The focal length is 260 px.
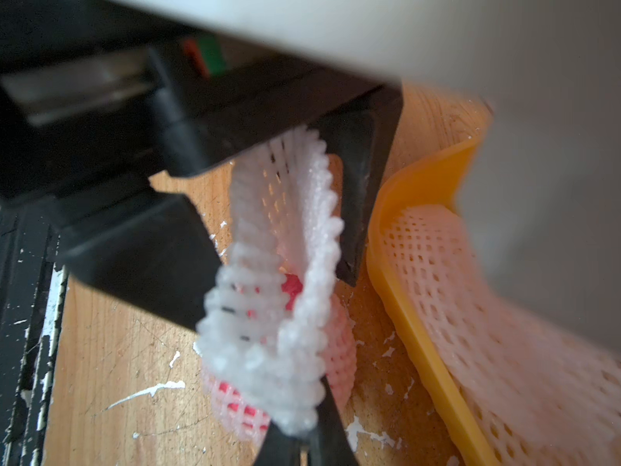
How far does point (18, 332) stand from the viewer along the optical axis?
0.19 m

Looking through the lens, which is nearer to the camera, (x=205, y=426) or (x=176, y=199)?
(x=176, y=199)

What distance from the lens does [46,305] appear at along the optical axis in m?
0.20

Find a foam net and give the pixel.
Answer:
[271,350]

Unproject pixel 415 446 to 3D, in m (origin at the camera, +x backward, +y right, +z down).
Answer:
(-0.172, 0.067, 0.127)

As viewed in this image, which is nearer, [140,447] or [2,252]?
[140,447]

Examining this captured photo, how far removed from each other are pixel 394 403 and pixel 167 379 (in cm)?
15.7

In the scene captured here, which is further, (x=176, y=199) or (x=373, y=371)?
(x=373, y=371)

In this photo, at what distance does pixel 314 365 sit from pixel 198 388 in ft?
0.47

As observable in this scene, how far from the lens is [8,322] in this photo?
7.65 inches

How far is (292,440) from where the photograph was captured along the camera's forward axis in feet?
0.21

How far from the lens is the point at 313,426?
67 millimetres

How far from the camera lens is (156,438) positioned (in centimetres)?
17.0

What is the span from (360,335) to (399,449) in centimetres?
6.6

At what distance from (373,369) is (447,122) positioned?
0.24m

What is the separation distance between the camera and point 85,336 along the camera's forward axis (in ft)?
0.62

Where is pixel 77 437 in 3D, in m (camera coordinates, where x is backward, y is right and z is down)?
(-0.168, -0.151, 0.123)

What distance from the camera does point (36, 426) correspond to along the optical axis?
0.17 meters
